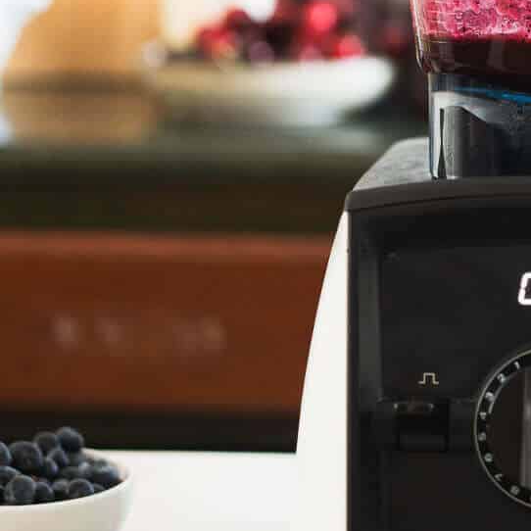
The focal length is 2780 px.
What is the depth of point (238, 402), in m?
1.771
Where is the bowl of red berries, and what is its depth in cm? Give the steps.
Location: (274, 65)
Edge pixels: (149, 83), (388, 59)
Size in pixels = sqrt((388 - 149)^2 + (83 - 59)^2) = 240 px
Actual size: about 16.6 cm
Distance from the camera = focal length * actual size / size in pixels = 2780 * 16.6 / 240 = 192.3 cm
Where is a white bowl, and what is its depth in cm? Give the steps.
Location: (268, 90)
Edge pixels: (153, 90), (388, 87)
Size in pixels = sqrt((388 - 153)^2 + (90 - 87)^2) = 235 px
Actual size: about 16.1 cm
Distance from the camera = focal length * actual size / size in pixels = 2780 * 16.1 / 235 = 190.5 cm
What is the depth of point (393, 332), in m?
0.986
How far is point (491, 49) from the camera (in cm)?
102.9
